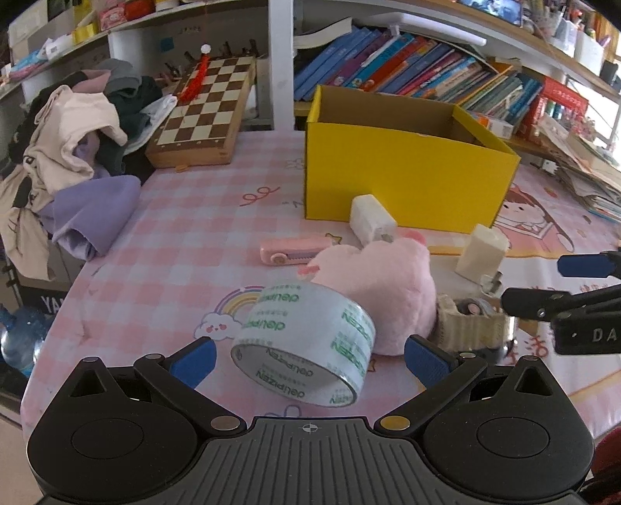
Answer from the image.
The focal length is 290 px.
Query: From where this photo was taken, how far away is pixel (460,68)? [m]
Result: 0.480m
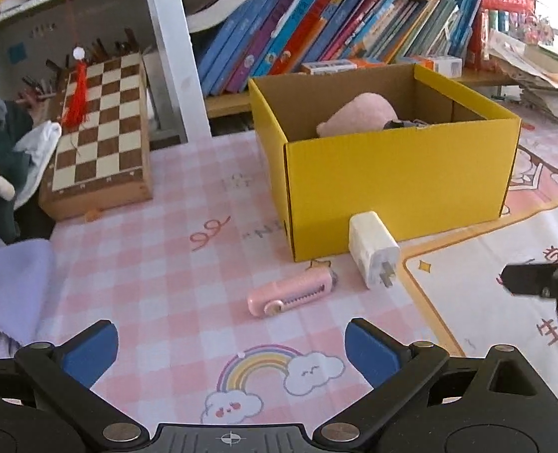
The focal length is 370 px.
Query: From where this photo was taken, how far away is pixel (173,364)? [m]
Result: 0.262m
